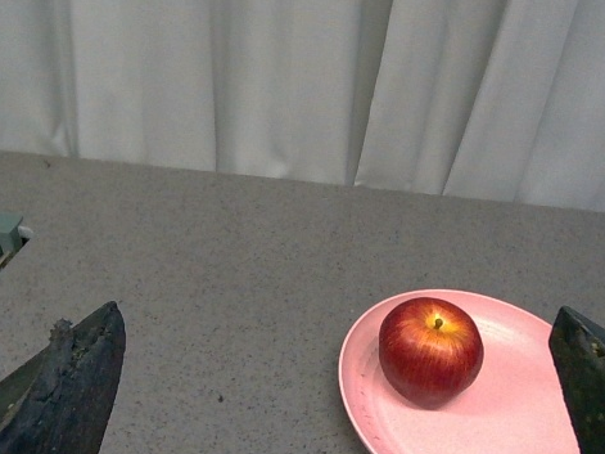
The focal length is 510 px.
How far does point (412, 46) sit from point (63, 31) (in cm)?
45.1

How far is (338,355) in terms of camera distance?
1.527ft

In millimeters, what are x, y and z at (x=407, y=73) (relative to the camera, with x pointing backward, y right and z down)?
(-634, 129, -187)

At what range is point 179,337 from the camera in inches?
18.48

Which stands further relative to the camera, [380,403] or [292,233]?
[292,233]

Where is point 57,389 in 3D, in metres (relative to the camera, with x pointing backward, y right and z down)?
(-0.073, -0.036, 0.024)

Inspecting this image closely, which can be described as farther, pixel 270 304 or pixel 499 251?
pixel 499 251

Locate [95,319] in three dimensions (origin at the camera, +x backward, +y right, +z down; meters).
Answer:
(-0.089, -0.036, 0.016)

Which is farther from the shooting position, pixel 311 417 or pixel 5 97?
pixel 5 97

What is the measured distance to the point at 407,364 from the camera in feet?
1.270

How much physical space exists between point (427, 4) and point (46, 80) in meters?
0.517

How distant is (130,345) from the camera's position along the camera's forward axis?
0.458 meters

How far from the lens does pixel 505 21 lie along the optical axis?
585 mm

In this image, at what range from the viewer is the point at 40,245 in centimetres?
57.7

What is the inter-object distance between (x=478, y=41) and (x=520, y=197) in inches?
9.15

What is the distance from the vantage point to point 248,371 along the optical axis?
443 mm

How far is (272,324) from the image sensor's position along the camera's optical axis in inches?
19.42

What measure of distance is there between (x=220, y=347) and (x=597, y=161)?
1.798 feet

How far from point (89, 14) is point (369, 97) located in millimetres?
372

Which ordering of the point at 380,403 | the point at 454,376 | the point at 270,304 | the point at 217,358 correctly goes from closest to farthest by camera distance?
the point at 454,376
the point at 380,403
the point at 217,358
the point at 270,304

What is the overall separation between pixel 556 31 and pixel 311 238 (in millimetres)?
367

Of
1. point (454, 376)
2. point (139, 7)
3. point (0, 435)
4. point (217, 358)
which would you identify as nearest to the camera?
point (0, 435)

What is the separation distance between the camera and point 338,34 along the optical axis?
62.1 centimetres
